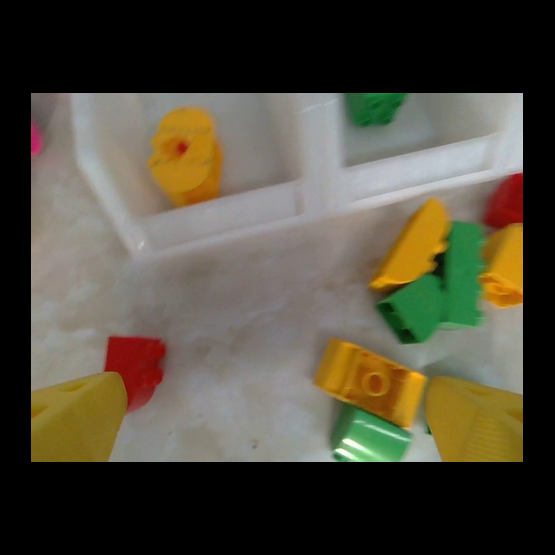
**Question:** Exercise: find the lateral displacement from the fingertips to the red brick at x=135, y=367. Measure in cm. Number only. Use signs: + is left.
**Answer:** +7.9

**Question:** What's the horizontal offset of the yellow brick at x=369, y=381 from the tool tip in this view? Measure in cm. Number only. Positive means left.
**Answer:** -5.6

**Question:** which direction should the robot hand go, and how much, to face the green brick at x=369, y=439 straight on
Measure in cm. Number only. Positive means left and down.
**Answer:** (-5.1, +7.5)

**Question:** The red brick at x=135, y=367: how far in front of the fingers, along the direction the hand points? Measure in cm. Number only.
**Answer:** 6.3

